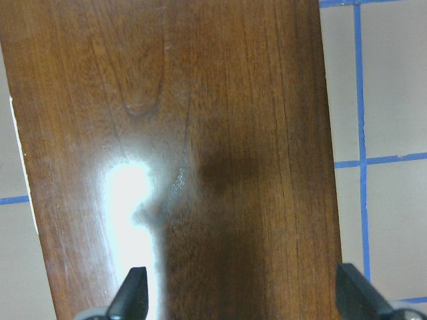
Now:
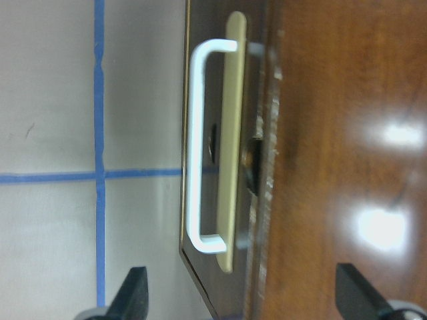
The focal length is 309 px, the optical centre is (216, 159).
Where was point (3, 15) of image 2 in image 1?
out of view
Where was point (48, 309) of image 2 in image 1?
[29, 284]
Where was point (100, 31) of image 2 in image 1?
hidden
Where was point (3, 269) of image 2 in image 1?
out of view
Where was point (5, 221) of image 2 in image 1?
out of view
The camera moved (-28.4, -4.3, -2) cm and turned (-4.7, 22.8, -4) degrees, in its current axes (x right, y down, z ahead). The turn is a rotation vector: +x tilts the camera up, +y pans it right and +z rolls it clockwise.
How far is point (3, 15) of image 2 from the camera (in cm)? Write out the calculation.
In image 1: out of view, so can't triangulate
Estimated depth ≈ 29.5 cm
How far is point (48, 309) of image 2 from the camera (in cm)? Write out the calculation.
In image 1: (29, 284)
Lens distortion: small
With the camera's turn undone = (29, 284) rotated by (4.7, -22.8, 4) degrees = (-208, 280)
Disparity in x = -208 − 48 = -256 px
Pixels from centre = -208 − 216 = -424 px
Depth = (focal length × move right − pixels from centre × move ahead) / disparity = (309 × (-28.4) − (-424) × (-2)) / (-256) = (-8775.6 − 848) / (-256) = -9623.6 / (-256) = 37.6 cm
